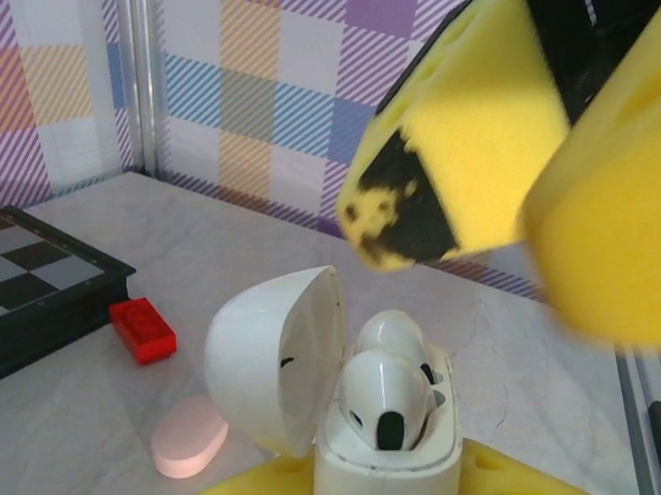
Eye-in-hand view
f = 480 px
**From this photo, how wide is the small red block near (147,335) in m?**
The small red block near (147,335): about 0.034 m.

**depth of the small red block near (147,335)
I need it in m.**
Depth: 0.394 m.

